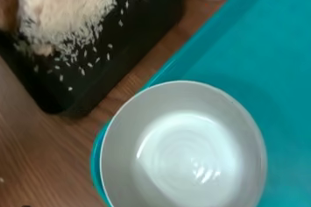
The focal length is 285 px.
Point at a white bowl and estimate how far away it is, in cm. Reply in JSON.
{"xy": [182, 163], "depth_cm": 25.1}
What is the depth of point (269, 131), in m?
0.236
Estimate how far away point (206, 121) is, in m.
0.245
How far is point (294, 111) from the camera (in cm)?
23.3
